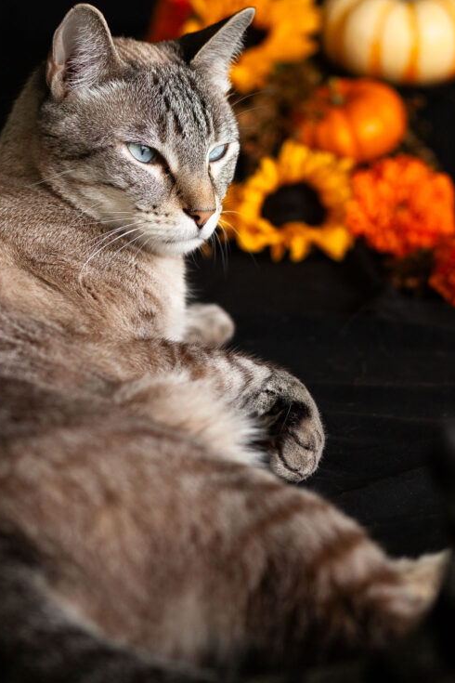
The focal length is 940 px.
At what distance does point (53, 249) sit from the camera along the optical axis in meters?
2.23

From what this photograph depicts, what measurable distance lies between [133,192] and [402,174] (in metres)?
1.38

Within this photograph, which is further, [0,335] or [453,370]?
[453,370]

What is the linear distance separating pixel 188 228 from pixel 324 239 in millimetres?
1084

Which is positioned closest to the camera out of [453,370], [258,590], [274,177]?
[258,590]

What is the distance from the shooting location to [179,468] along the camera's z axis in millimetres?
1539

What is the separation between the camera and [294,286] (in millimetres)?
3193

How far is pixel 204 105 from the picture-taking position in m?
2.39

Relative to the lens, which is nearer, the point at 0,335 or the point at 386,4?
the point at 0,335

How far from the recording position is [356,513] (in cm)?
210

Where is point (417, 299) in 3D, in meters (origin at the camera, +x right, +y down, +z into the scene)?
(0.62, -0.14, 3.09)

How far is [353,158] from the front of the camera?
350 cm

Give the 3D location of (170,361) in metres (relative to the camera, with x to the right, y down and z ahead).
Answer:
(-0.13, 0.04, 2.17)

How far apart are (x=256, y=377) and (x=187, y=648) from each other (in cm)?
89

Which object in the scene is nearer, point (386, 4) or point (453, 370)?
point (453, 370)

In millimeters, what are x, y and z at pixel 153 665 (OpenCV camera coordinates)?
(-100, 440, 1287)

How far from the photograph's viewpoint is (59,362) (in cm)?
189

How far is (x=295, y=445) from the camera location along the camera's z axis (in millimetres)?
2215

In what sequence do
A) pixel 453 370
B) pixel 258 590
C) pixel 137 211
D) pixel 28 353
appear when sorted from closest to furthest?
pixel 258 590, pixel 28 353, pixel 137 211, pixel 453 370

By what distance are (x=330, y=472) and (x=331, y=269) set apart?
1.15 m

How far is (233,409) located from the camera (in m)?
2.19

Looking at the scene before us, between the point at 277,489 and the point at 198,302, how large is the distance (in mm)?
1563

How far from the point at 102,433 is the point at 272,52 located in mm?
2255
